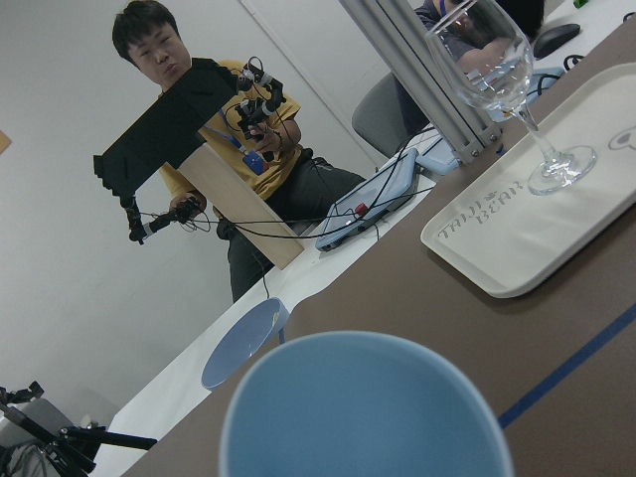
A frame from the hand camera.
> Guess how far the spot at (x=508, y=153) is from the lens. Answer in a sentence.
The z-distance from the camera to the spot at (x=508, y=153) is 56 cm.
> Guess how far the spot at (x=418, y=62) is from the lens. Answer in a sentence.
The z-distance from the camera to the spot at (x=418, y=62) is 60 cm.
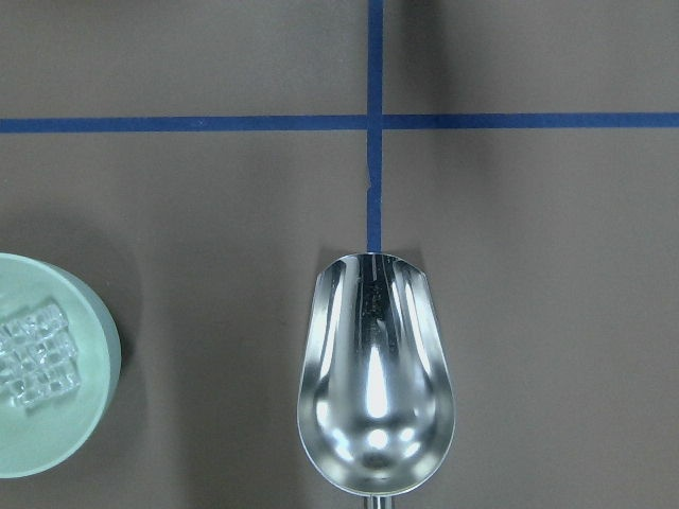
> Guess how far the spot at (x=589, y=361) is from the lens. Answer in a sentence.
The z-distance from the camera to the spot at (x=589, y=361) is 34 cm.
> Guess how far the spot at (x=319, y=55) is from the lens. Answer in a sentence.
The z-distance from the camera to the spot at (x=319, y=55) is 33 cm.
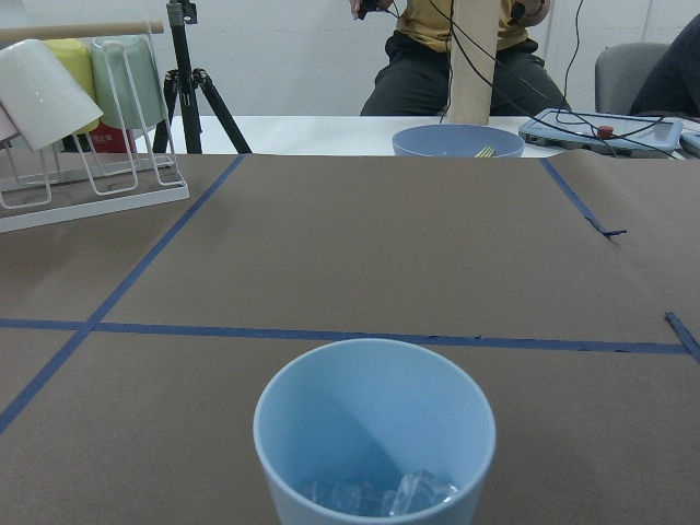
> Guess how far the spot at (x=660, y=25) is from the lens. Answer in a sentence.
The z-distance from the camera to the spot at (x=660, y=25) is 227 cm.
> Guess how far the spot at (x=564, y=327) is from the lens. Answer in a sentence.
The z-distance from the camera to the spot at (x=564, y=327) is 35 cm.
